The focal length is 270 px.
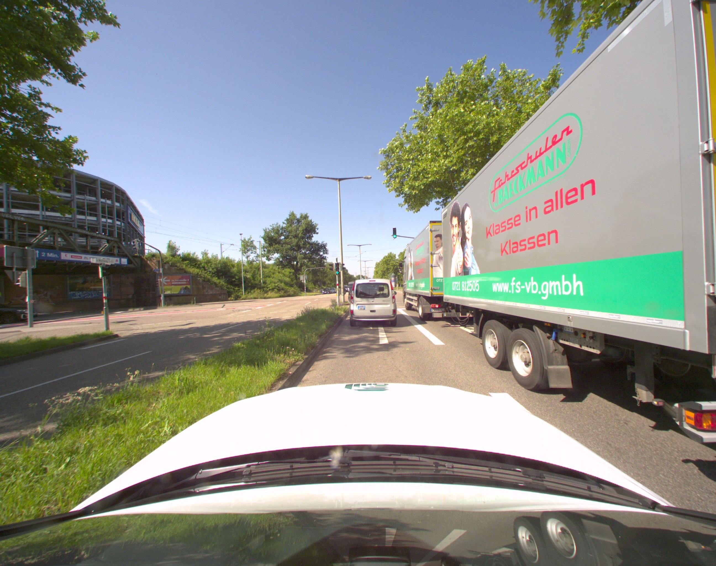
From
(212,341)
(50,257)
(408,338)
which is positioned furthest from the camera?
(50,257)

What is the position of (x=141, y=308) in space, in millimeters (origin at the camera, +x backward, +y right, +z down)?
(-28130, -23257, 2801)

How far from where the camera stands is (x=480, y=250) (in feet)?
16.6

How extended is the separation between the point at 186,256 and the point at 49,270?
1378 cm

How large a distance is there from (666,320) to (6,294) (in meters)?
48.0

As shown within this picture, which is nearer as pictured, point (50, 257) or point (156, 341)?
point (156, 341)

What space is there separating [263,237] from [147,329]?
58014 millimetres

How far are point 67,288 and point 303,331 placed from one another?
4033 centimetres

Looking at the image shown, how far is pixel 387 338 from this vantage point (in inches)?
297

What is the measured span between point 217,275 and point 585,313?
46.3 m

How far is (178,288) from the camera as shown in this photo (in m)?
36.4

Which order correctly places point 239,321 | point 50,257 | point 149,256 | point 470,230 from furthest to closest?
point 149,256 → point 50,257 → point 239,321 → point 470,230

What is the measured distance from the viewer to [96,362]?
6.59 m

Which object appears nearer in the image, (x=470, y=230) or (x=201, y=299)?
(x=470, y=230)

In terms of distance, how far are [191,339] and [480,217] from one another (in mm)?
9601

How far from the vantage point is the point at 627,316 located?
2.24 m

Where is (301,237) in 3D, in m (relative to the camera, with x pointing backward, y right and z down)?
(-66.18, -15.28, -10.79)

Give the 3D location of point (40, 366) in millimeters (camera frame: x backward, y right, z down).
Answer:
(-6630, -7975, 2081)

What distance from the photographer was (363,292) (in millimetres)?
9932

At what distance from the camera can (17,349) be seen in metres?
7.65

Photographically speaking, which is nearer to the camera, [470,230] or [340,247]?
[470,230]

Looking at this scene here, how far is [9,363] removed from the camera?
23.1ft

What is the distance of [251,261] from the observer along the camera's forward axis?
53.6m
